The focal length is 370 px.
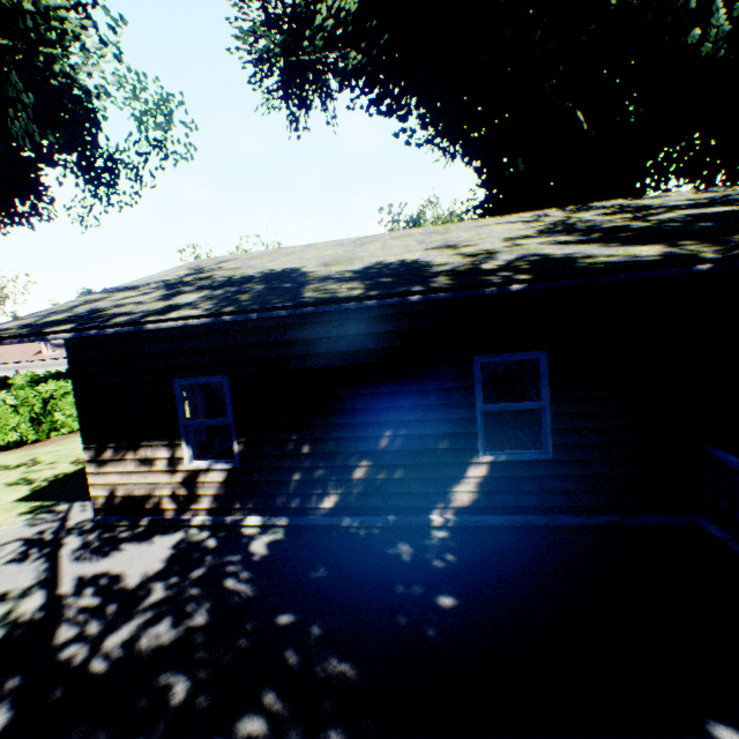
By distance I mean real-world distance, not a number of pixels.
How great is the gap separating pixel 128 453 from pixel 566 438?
7.38m

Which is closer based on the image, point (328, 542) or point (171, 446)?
point (328, 542)

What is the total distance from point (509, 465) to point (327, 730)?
385 centimetres

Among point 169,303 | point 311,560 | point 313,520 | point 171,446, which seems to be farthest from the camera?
point 171,446

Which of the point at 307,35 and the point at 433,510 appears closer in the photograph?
the point at 433,510

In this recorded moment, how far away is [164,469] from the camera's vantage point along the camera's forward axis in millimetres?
6621

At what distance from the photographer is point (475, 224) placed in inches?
368

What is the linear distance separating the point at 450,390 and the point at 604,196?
16998mm

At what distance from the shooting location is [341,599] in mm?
4461

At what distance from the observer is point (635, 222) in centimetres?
620

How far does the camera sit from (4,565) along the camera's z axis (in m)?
5.93

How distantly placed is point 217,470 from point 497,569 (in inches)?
184

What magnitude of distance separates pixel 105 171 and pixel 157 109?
4.06 metres

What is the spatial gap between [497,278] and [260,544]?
17.1ft

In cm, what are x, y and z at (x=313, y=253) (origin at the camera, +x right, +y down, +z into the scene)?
(-133, -276, 877)

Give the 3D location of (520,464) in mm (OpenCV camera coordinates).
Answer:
(2260, 1429, 5543)

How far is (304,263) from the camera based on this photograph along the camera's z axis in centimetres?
743

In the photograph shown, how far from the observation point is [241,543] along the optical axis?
19.5 ft

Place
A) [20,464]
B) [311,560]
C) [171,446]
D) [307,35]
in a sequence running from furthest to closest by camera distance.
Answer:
1. [307,35]
2. [20,464]
3. [171,446]
4. [311,560]

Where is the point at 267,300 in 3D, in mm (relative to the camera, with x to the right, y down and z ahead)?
(-1337, -899, 4836)

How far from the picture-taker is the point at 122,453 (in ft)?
22.1

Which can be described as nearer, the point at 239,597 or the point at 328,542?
the point at 239,597

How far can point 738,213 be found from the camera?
5613 mm
